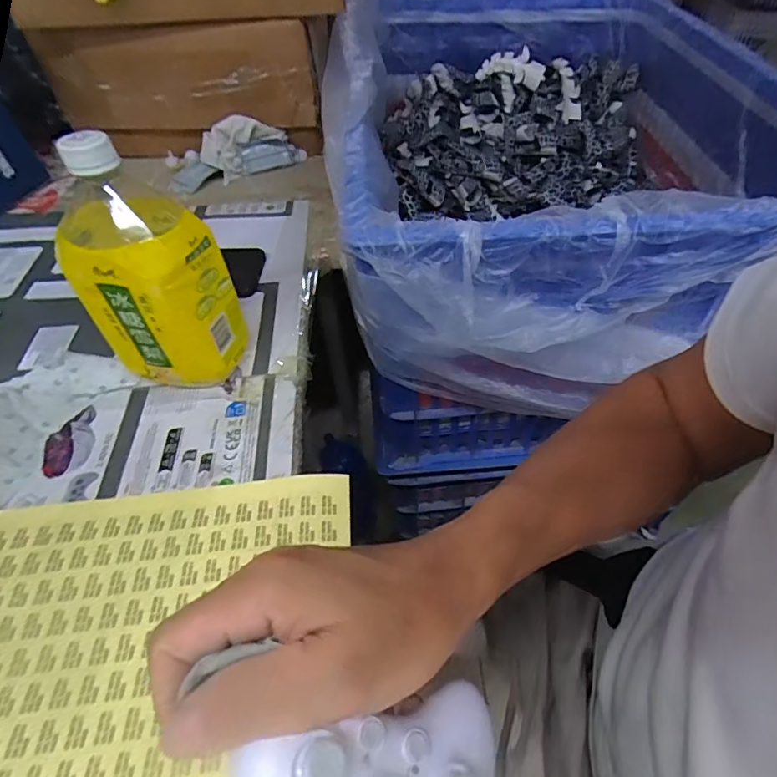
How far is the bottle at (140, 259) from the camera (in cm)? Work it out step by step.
Opposite edges: (65, 134), (221, 382)
True span ≈ 23.3 cm
Span in the image = √((221 − 65)² + (382 − 134)²) = 293 px
Focal length ≈ 490 px
Distance from the camera = focal length × true span / span in the image = 490 × 23.3 / 293 = 39.0 cm
